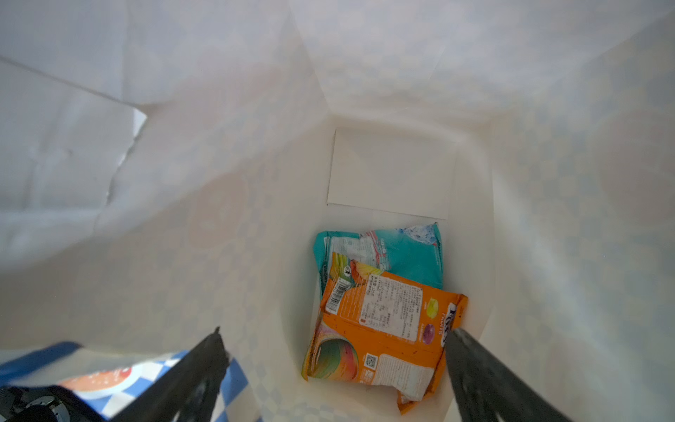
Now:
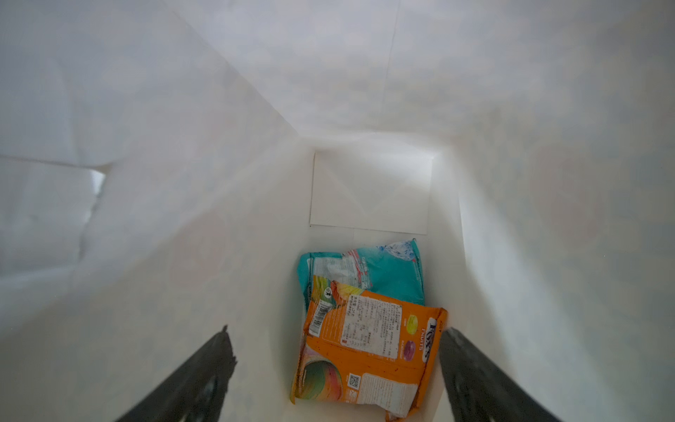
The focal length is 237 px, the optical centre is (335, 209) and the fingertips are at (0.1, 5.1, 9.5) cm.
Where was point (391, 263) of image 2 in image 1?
[411, 246]
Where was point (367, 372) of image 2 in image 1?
[384, 352]
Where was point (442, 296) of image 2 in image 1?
[461, 283]
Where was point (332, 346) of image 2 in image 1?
[350, 325]
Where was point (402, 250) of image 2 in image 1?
[423, 234]
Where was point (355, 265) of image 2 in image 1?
[373, 246]
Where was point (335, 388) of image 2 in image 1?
[350, 367]
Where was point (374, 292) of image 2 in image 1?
[394, 274]
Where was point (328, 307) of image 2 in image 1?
[347, 285]
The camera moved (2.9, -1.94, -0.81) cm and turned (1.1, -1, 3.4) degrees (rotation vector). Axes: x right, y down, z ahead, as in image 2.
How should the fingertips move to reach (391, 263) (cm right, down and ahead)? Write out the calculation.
In image 1: (411, 246)
Lens distortion: small
With the camera's turn undone = (411, 246) rotated by (-1.1, 1, -3.4) degrees = (418, 246)
Disparity in x = 418 - 391 = 27 px
Pixels from centre = 418 - 335 = 83 px
Depth = (focal length * move right - pixels from centre * move ahead) / disparity = (237 * 2.9 - 83 * (-0.81)) / 27 = (687.3 - (-67.23)) / 27 = 754.53 / 27 = 27.9 cm
Right of the camera: about 6.6 cm
Down from the camera: about 5.9 cm
From the fingertips = (right, down, depth) - fingertips = (6.6, 5.9, 27.9) - (0.1, 5.1, 9.5) = (6.5, 0.8, 18.4) cm
Between the fingers? no
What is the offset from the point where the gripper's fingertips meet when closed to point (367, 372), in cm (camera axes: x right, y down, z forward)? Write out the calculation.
In image 1: (384, 352)
Lens distortion: small
With the camera's turn undone = (384, 352) rotated by (-1.1, 1, -3.4) degrees = (398, 356)
Disparity in x = 398 - 367 = 31 px
Pixels from centre = 398 - 335 = 63 px
Depth = (focal length * move right - pixels from centre * move ahead) / disparity = (237 * 2.9 - 63 * (-0.81)) / 31 = (687.3 - (-51.03)) / 31 = 738.33 / 31 = 23.8 cm
Right of the camera: about 3.1 cm
Down from the camera: about 15.3 cm
From the fingertips = (right, down, depth) - fingertips = (3.1, 15.3, 23.8) - (0.1, 5.1, 9.5) = (3.0, 10.2, 14.3) cm
Between the fingers? no
